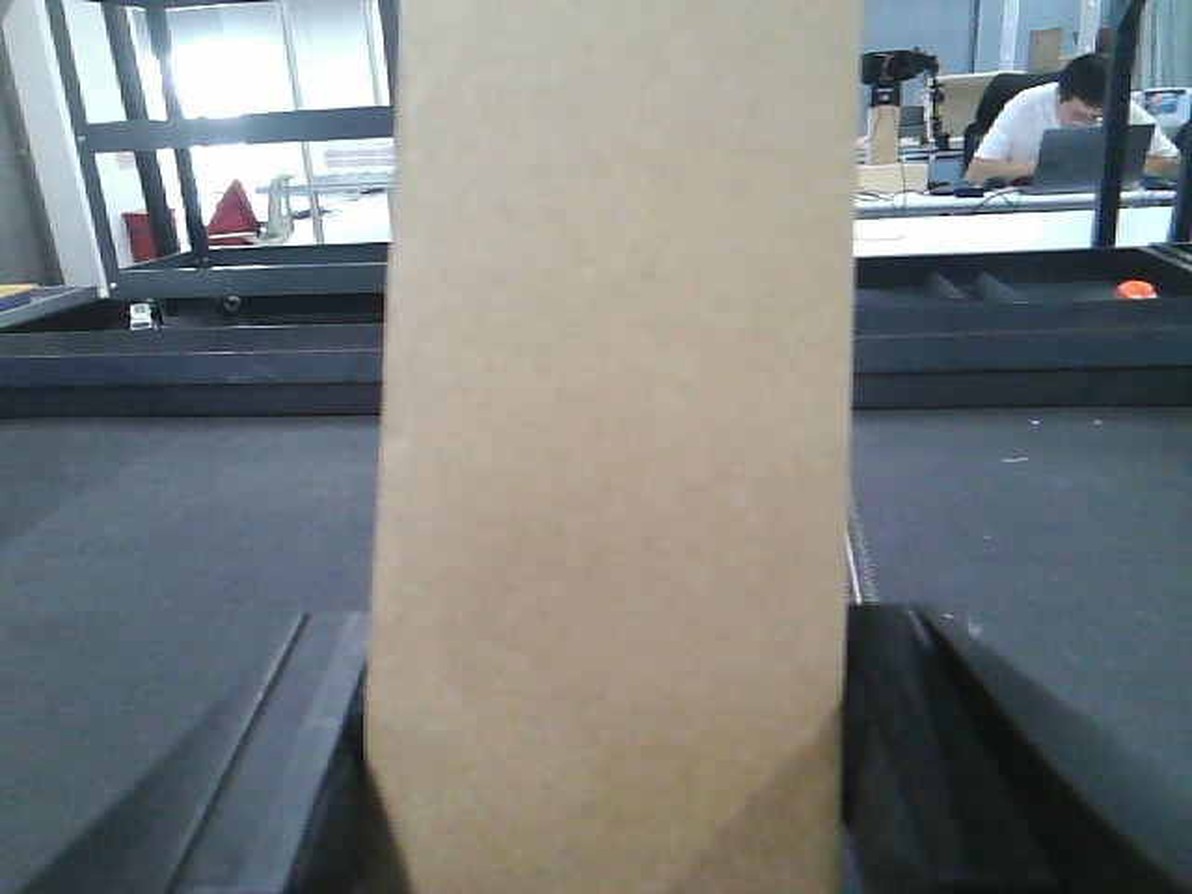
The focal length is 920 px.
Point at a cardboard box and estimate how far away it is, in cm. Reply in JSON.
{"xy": [615, 373], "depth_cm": 9.2}
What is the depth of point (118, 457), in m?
1.024
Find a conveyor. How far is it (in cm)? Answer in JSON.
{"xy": [168, 522], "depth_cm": 82.9}
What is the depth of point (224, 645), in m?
0.619
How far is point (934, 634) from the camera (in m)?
0.096
